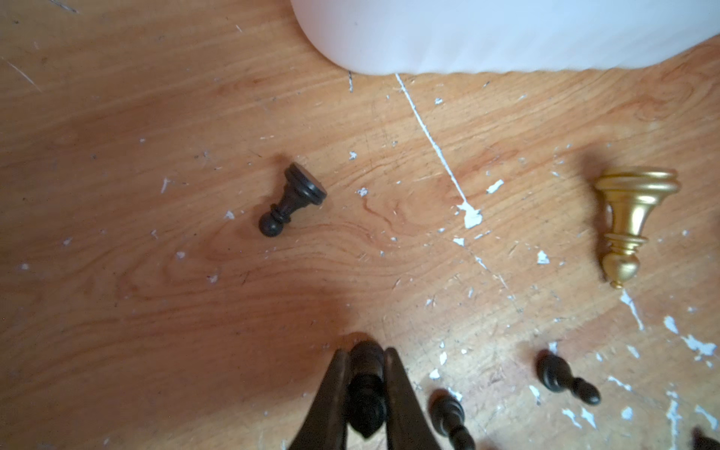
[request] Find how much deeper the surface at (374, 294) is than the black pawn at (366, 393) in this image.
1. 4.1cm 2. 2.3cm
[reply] 1
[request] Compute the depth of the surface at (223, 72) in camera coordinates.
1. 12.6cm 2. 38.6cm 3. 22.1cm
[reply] 1
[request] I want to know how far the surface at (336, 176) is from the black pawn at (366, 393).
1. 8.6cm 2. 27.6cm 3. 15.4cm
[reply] 1
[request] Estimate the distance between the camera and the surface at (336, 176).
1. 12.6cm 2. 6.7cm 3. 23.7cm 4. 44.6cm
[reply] 1
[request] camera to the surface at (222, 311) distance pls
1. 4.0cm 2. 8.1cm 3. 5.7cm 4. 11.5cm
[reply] 4
